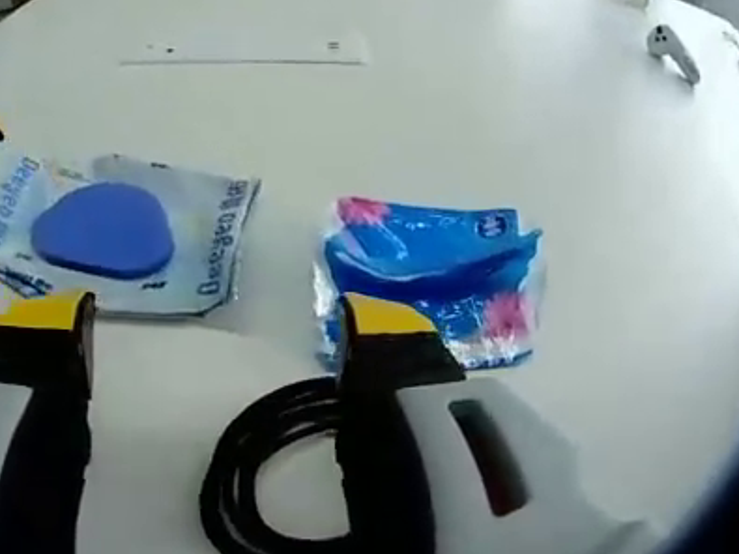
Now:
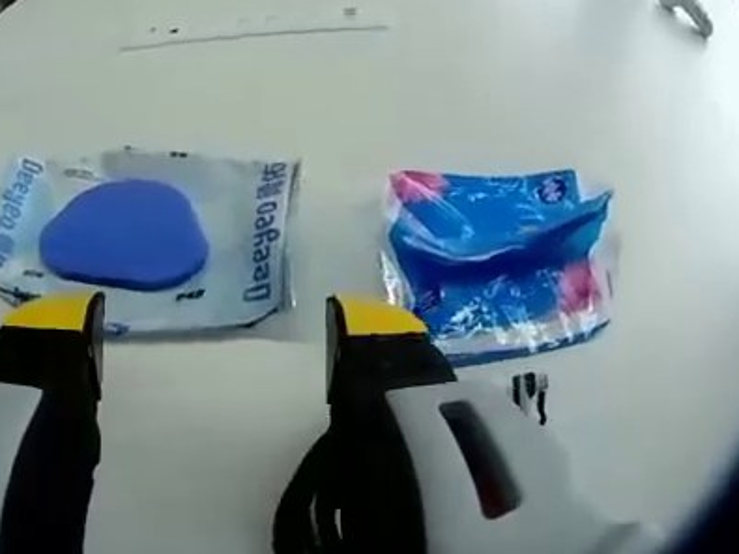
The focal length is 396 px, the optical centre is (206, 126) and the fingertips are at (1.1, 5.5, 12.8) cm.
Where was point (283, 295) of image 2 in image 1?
[229, 292]
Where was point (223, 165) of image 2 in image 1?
[196, 178]
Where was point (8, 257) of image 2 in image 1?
[2, 241]
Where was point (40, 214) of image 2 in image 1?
[34, 206]
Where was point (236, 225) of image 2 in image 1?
[199, 230]
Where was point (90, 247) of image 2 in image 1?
[75, 238]
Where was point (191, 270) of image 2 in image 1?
[158, 264]
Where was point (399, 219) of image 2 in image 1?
[334, 238]
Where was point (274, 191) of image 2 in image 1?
[235, 204]
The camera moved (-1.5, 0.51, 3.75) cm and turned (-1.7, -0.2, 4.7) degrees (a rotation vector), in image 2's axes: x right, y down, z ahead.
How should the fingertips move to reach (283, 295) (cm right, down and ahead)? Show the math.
Match in image 1: (229, 292)
Lens distortion: too large to triangulate
Depth ≈ 16.3 cm
Right of the camera ≈ 3.4 cm
Down from the camera ≈ 7.6 cm
From the fingertips = (right, down, depth) − fingertips = (3.4, 7.6, 16.3) − (1.1, 5.5, 12.8) = (2.3, 2.1, 3.5) cm
If I closed now, would that point be between the fingertips? no
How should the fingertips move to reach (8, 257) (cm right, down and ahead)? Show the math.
Match in image 1: (2, 241)
Lens distortion: too large to triangulate
Depth ≈ 23.4 cm
Right of the camera ≈ -13.5 cm
Down from the camera ≈ 8.9 cm
From the fingertips = (right, down, depth) − fingertips = (-13.5, 8.9, 23.4) − (1.1, 5.5, 12.8) = (-14.6, 3.4, 10.6) cm
If I closed now, would that point be between the fingertips? no
